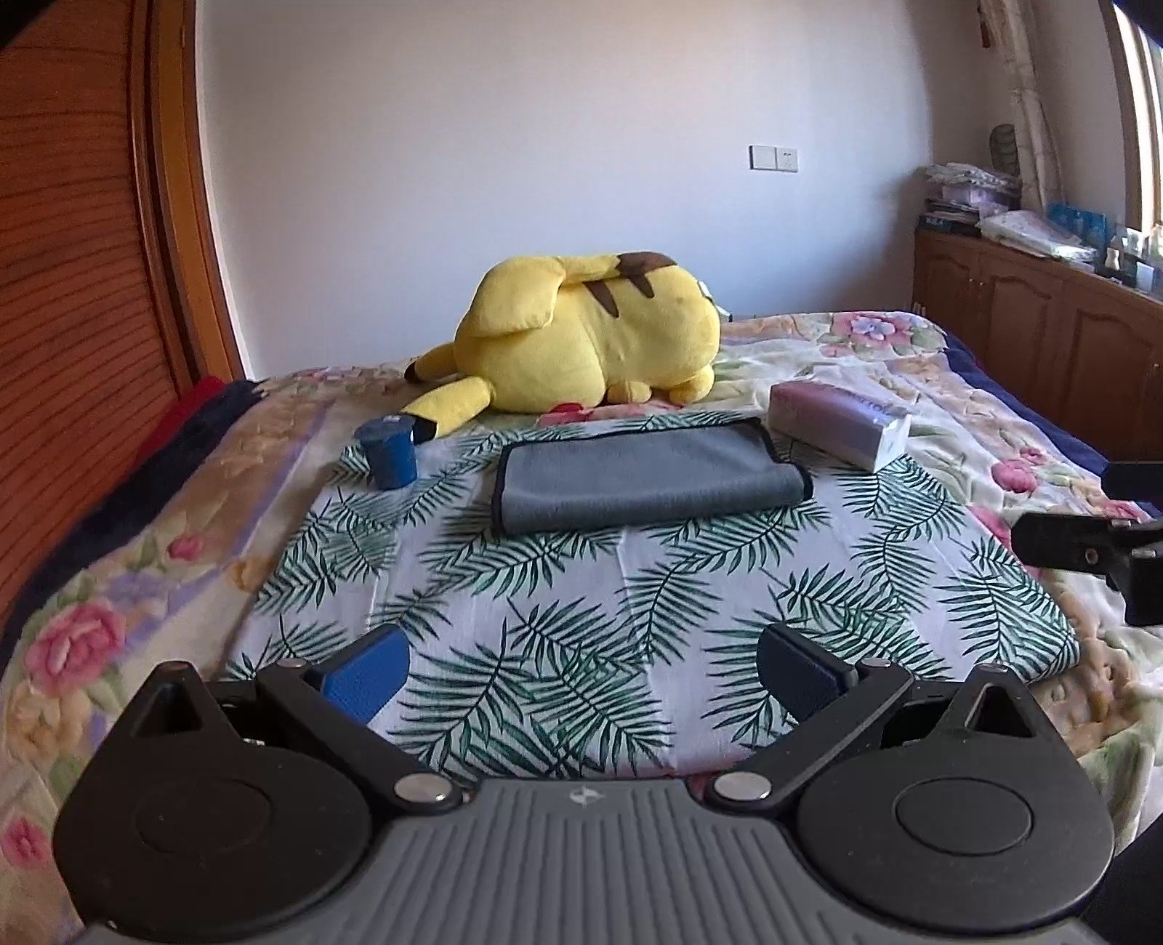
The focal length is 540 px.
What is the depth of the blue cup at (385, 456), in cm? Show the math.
Real size ≈ 7.5 cm
Edges: (383, 417), (388, 490)
Apparent size = √((388 − 383)² + (490 − 417)²) = 73 px
Depth = focal length × real size ÷ apparent size = 540 × 7.5 ÷ 73 = 55.5 cm
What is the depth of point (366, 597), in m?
0.391
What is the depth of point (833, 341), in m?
0.900
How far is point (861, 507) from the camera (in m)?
0.448
